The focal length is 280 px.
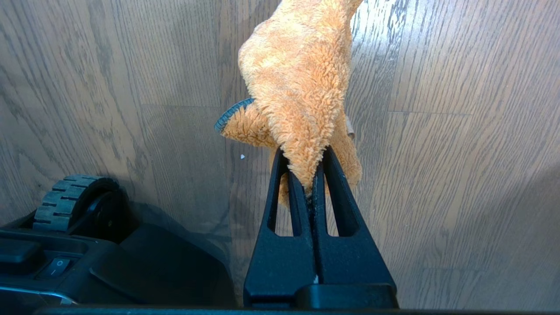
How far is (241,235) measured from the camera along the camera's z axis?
52.4cm

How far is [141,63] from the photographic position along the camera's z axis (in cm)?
39.9

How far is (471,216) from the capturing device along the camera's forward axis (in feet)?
1.58

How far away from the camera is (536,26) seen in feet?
1.14

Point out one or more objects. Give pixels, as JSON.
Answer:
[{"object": "cloth", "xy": [302, 74]}]

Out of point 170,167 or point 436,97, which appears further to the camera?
point 170,167

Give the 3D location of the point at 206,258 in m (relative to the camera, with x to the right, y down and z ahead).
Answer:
(-0.138, 0.183, 0.527)

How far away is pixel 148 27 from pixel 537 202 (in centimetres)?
66.2

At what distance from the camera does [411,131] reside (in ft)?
1.36

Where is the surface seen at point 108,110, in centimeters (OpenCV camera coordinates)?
(-26.6, -7.7, 43.5)

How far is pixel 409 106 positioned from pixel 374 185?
13.7 centimetres

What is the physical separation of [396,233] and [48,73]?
0.61m

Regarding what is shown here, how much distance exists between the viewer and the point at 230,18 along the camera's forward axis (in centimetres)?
36.6

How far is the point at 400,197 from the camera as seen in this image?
1.533 feet

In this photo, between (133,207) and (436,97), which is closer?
(436,97)

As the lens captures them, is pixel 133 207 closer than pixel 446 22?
No

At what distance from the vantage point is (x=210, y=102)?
0.42m

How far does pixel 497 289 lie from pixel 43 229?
792mm
